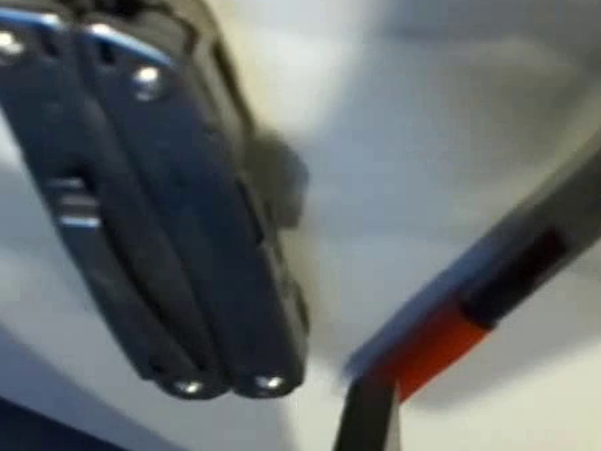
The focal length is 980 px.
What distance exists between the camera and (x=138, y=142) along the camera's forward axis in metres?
0.149

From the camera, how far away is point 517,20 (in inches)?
5.63

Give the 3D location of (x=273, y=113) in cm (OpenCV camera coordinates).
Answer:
(-0.4, -1.8, 16.3)

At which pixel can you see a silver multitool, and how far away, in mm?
[143, 198], 158 mm

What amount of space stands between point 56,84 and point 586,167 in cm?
8.3

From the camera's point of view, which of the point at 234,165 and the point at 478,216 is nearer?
the point at 234,165

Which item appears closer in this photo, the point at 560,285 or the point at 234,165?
the point at 234,165

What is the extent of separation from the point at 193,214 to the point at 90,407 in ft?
0.328

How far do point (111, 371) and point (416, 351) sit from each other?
72mm

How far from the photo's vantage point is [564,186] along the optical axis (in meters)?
0.166

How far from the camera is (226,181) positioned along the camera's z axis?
5.97 inches

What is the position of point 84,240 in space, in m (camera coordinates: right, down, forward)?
(-0.033, 0.003, 0.163)

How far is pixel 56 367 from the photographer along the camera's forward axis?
0.230m

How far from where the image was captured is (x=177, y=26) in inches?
5.55

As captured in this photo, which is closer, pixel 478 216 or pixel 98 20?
pixel 98 20

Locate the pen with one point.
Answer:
(596, 189)

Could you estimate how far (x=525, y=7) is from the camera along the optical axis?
141mm

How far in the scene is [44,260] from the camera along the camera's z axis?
201 millimetres
